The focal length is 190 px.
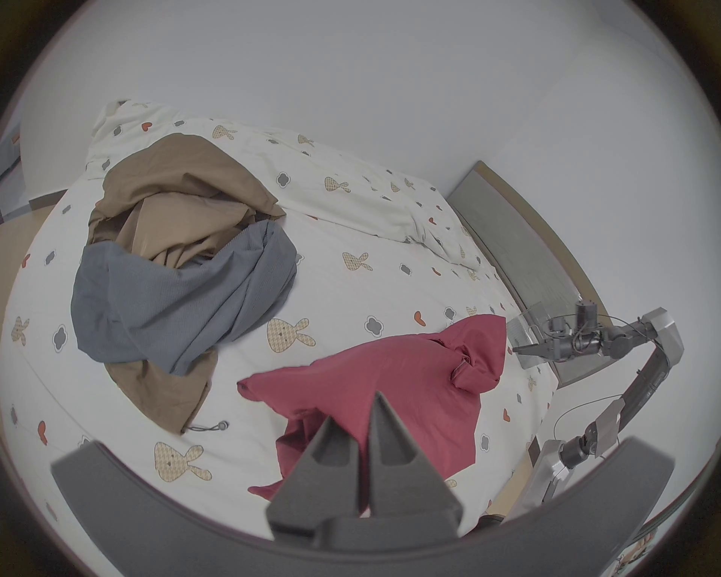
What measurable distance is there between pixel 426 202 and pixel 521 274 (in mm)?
700

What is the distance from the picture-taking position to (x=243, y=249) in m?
0.24

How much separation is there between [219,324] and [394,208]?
59.2cm

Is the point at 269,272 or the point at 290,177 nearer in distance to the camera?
the point at 269,272

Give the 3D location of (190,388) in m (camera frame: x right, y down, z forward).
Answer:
(-0.225, 0.131, 0.189)

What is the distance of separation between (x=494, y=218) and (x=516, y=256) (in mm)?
284

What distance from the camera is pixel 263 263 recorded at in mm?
257

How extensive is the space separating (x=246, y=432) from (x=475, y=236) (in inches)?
57.98

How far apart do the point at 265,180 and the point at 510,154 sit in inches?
63.09

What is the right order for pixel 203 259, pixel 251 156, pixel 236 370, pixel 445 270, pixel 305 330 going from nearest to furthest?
pixel 203 259
pixel 236 370
pixel 305 330
pixel 251 156
pixel 445 270

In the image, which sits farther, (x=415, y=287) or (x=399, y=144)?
(x=399, y=144)

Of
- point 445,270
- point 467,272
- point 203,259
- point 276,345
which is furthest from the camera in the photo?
point 467,272

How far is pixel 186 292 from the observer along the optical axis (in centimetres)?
16.8

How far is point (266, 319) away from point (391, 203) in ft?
1.73

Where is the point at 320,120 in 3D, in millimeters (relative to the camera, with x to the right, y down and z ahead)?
(-176, -750, 682)

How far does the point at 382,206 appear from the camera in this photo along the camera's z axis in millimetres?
605

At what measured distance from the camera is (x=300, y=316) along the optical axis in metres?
0.35

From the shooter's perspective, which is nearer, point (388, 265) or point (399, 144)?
point (388, 265)

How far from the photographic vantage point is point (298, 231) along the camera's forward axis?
1.536 feet

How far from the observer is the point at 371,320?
41.7cm

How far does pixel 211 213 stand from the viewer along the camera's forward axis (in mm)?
218

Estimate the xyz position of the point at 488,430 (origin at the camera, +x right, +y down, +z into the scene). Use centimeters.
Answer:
(33.0, 36.4, 37.6)

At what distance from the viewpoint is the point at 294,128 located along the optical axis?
2.228ft
